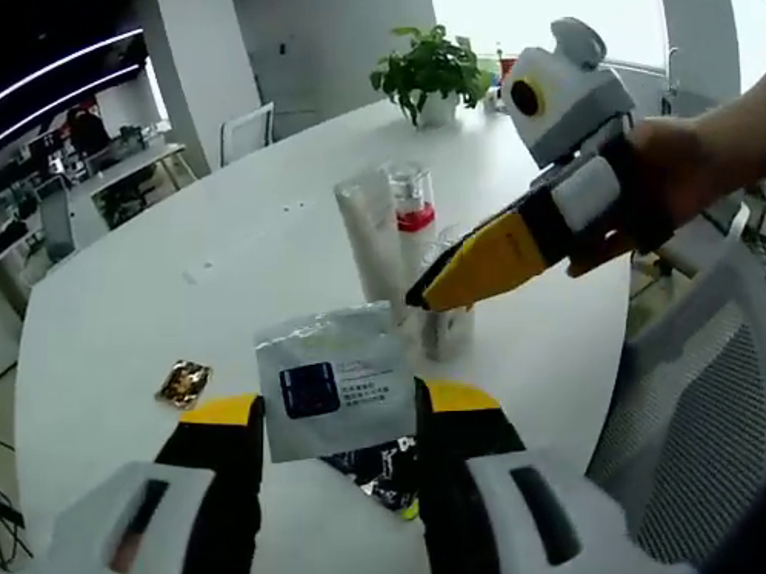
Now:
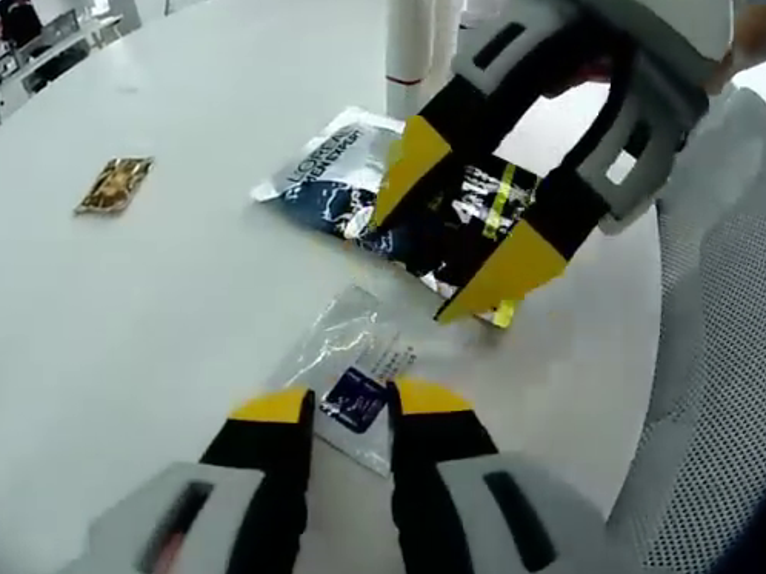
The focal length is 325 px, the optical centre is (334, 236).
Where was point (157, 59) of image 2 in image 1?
[211, 243]
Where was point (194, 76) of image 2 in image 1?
[240, 280]
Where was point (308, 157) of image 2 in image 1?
hidden
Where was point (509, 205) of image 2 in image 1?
hidden
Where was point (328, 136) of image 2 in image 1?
hidden
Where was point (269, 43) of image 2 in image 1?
[301, 245]
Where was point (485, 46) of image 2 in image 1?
moved
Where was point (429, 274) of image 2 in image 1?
[369, 482]
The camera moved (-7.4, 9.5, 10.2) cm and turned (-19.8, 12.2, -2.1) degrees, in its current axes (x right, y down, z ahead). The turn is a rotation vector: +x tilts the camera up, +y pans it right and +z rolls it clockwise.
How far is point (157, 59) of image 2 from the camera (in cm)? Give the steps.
Match in image 1: (211, 243)
Lens distortion: too large to triangulate
Depth ≈ 42.1 cm
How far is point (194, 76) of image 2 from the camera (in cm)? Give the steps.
Match in image 1: (240, 280)
Lens distortion: too large to triangulate
Depth ≈ 33.8 cm
